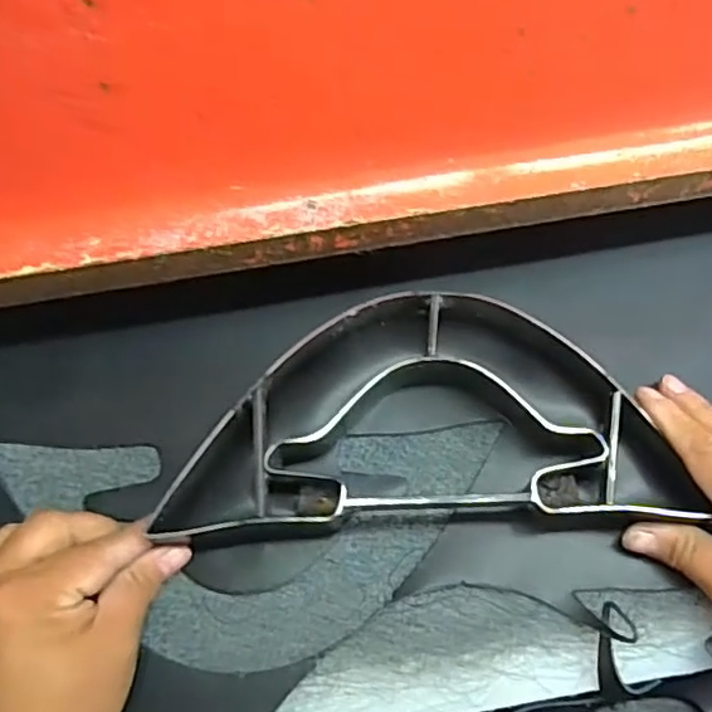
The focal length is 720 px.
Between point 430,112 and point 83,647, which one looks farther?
point 430,112

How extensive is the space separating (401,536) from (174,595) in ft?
0.374

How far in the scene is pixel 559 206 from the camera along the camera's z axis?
0.360 metres

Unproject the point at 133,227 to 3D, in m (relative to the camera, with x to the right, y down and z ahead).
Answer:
(-0.100, -0.057, 0.353)

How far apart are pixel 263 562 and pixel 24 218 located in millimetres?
188

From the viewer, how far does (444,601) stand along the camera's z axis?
34.1 cm

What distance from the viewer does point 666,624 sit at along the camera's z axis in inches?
12.91

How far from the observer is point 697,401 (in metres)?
0.358

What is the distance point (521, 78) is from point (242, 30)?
0.388 ft

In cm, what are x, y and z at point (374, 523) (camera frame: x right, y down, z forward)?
(1.0, 8.6, 36.0)

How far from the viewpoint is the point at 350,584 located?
0.347m

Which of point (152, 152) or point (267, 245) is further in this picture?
point (267, 245)

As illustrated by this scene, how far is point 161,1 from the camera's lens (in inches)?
10.37

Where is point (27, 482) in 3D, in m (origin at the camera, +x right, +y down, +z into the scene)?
(-0.164, 0.065, 0.378)

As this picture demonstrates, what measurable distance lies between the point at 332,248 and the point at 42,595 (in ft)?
0.651

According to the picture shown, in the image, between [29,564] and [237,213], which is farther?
[237,213]

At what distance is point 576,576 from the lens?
1.114 feet

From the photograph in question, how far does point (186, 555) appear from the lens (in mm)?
353

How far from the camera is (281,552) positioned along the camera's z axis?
1.166 ft

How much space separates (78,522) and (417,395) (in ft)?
0.575

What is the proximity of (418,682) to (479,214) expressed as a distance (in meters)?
0.227
